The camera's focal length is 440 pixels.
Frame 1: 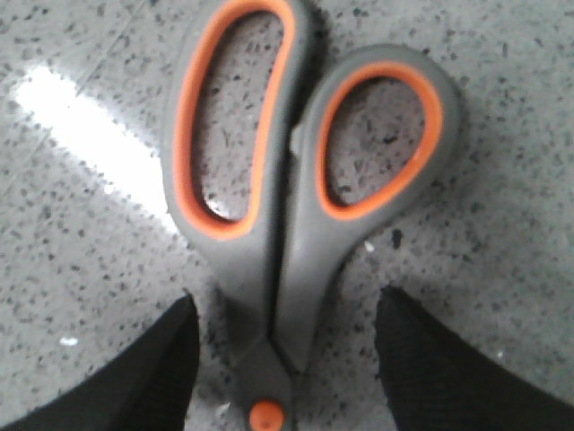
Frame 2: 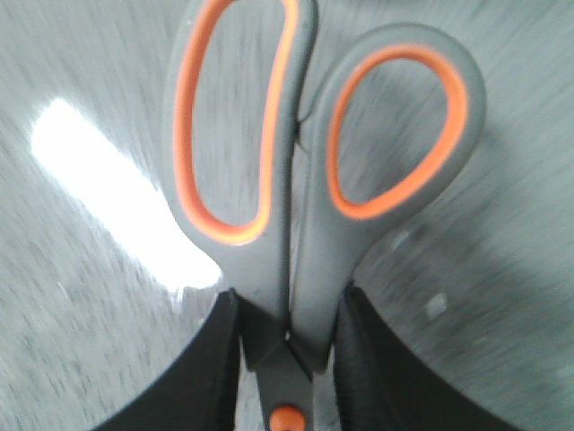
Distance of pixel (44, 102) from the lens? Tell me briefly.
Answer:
18.1 centimeters, roughly.
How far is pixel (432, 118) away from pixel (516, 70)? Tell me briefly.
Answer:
Estimated: 4.0 centimeters.
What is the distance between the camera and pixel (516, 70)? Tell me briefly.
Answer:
It's about 18.1 centimeters away.
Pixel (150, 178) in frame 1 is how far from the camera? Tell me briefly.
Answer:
I'd say 12.9 centimeters.
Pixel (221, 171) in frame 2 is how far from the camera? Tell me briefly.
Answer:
About 18.2 centimeters from the camera.
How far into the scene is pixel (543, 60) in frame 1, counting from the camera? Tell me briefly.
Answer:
That's 12.3 centimeters.
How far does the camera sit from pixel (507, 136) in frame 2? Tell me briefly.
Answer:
Estimated at 18.1 centimeters.
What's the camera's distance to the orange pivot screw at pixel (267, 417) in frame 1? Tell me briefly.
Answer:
It's 12.8 centimeters away.
